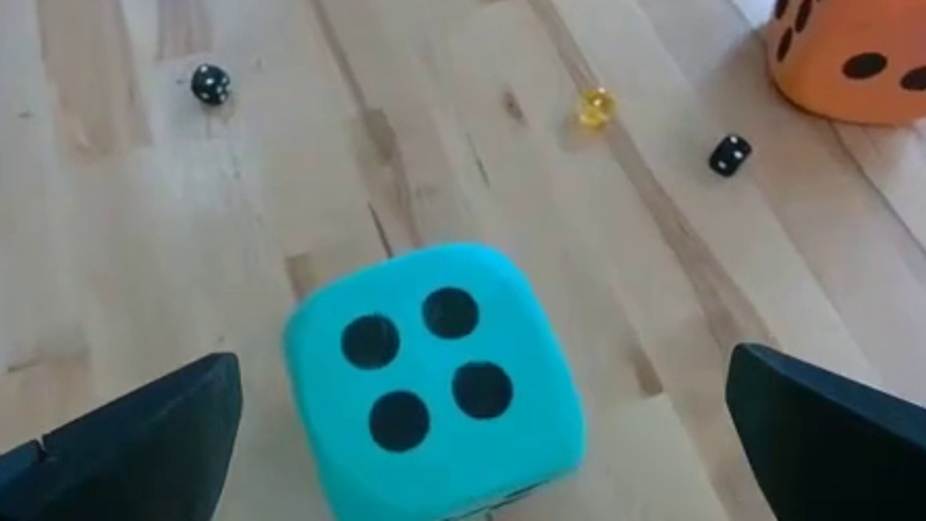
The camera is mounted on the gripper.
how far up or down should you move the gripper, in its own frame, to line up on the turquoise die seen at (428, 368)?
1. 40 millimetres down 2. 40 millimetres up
1
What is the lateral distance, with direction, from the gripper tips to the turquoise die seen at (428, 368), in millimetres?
13 millimetres to the left.
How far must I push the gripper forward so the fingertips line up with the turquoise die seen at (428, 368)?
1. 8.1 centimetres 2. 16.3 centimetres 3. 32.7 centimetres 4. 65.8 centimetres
1
